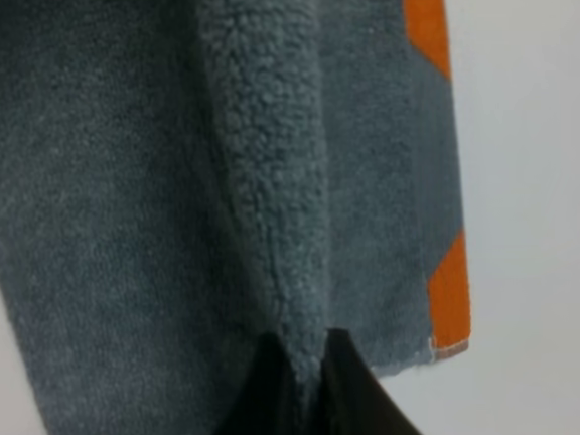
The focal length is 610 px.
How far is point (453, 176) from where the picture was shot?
0.234 meters

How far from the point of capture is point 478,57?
0.234 metres

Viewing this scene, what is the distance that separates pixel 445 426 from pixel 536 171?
11.3 cm

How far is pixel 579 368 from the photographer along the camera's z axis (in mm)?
278

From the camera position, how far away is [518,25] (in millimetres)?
236

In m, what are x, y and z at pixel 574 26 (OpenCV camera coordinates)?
(0.110, -0.074, 0.242)

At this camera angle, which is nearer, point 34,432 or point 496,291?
point 34,432

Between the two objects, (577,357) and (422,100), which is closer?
(422,100)

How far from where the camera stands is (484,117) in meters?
0.239

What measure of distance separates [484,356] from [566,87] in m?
0.115

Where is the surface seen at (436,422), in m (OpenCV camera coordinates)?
(0.062, 0.087, 0.261)

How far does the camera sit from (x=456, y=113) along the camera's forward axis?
0.767 feet

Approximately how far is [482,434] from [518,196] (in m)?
0.105

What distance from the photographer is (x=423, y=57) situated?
0.729 ft

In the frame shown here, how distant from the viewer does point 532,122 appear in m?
0.246

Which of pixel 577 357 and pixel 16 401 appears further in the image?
pixel 577 357

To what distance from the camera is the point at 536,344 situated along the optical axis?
26.9 cm

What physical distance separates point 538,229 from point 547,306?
3.6 centimetres

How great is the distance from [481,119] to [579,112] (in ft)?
0.146

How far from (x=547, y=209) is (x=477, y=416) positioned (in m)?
0.093

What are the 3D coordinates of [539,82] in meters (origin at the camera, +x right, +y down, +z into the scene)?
(0.097, -0.053, 0.243)
